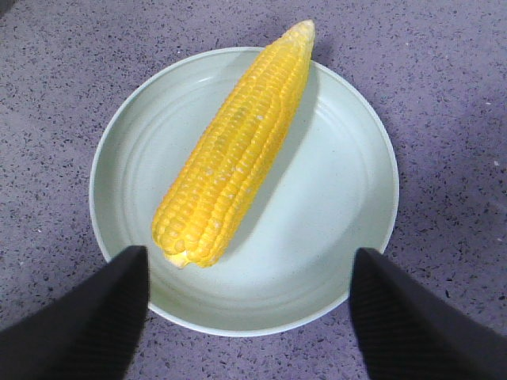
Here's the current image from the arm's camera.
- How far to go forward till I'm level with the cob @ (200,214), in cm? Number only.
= 9
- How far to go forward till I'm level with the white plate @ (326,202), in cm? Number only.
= 14
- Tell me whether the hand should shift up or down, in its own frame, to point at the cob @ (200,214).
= down
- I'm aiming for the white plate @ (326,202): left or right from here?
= right
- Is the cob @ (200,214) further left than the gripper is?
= Yes
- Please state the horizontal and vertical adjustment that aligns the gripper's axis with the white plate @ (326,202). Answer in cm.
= 5 to the right, 4 down
